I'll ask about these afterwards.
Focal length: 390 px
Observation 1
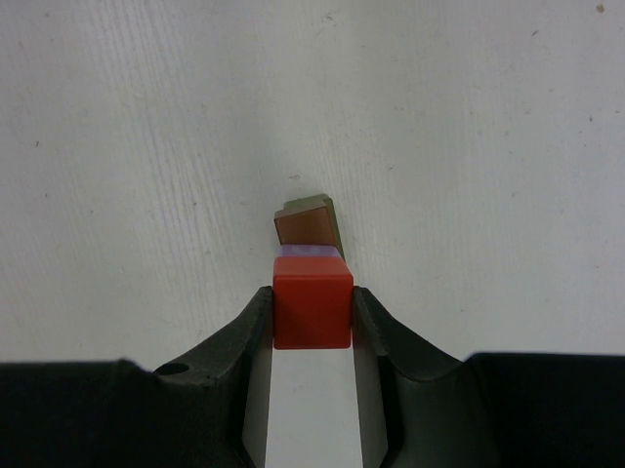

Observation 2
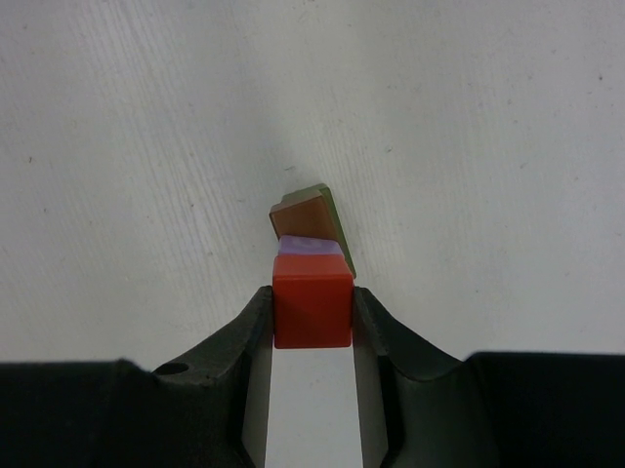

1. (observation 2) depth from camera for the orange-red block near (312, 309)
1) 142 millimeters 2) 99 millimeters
1)
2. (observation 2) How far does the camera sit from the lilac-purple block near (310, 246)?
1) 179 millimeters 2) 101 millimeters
1)
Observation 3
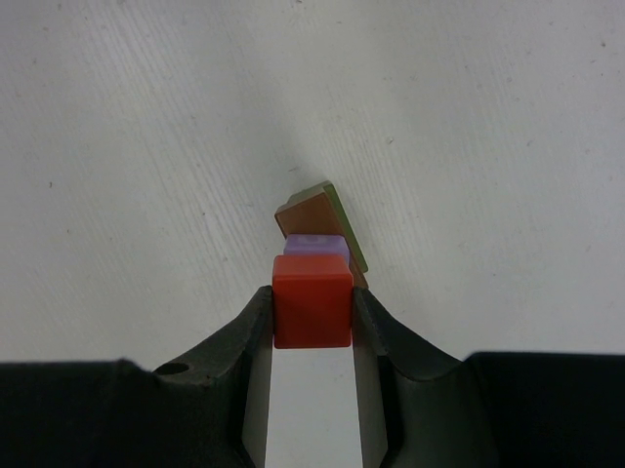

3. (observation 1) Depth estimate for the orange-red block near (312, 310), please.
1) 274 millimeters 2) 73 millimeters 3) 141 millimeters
3)
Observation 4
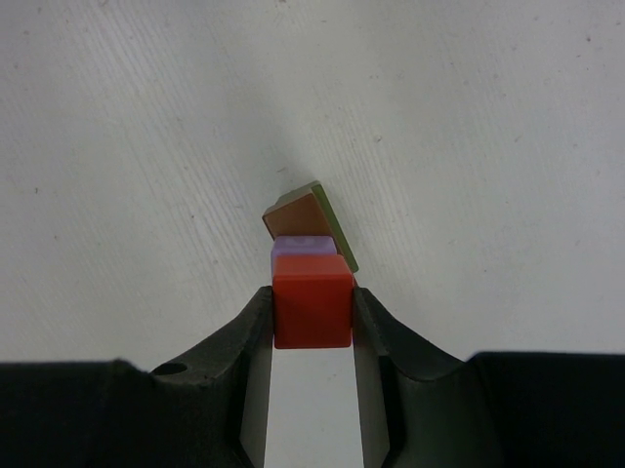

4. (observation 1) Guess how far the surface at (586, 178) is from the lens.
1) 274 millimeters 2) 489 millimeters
1)
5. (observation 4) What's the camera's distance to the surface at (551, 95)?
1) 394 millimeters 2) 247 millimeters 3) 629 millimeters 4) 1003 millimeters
2)
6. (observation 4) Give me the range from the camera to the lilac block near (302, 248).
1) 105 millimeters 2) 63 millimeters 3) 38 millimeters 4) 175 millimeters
4)
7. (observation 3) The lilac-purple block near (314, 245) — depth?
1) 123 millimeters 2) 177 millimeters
2)
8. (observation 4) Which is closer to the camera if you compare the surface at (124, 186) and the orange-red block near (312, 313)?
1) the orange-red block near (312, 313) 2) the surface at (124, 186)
1)
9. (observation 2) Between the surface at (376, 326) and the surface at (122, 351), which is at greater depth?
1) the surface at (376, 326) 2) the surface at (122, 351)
2)
